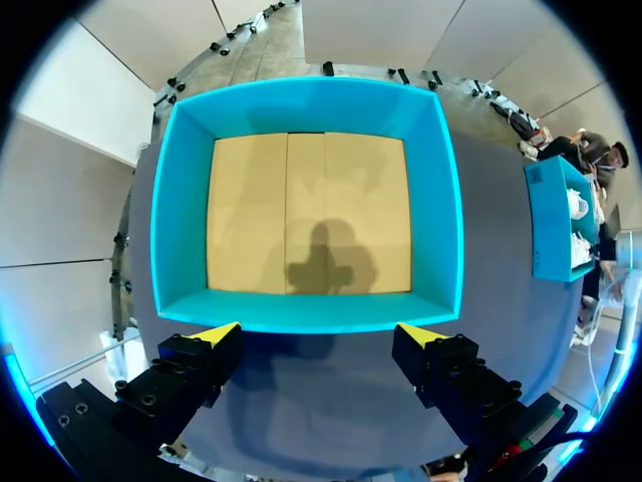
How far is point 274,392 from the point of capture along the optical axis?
342mm

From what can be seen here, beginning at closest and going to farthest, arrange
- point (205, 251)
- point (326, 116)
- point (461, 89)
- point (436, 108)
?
point (436, 108), point (326, 116), point (205, 251), point (461, 89)

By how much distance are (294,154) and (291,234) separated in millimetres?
139

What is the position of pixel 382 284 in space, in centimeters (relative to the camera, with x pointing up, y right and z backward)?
(-6.4, 10.5, -33.9)

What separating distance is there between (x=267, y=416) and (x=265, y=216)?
42.0 cm

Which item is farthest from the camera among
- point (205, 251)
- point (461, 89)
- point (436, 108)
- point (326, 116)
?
point (461, 89)

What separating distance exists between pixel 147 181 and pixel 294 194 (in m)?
0.347

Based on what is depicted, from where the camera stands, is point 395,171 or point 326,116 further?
point 395,171

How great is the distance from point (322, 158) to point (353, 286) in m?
0.221

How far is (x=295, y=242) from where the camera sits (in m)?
0.339

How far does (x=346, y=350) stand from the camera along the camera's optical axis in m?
0.343

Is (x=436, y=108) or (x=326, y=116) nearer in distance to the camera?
(x=436, y=108)

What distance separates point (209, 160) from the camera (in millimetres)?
327

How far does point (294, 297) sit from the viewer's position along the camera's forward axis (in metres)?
0.321

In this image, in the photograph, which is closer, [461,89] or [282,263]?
[282,263]

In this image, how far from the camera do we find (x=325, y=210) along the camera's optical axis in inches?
13.37

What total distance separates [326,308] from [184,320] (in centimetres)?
18.1

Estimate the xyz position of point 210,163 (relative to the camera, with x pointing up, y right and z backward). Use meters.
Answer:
(0.153, -0.202, -0.334)

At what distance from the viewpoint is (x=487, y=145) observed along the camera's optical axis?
1.140 ft

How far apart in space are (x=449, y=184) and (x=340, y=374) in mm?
358

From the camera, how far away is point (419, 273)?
0.308m

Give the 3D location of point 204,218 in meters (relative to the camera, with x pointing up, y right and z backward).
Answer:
(0.048, -0.201, -0.330)

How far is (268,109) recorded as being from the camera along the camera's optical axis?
26.5 cm
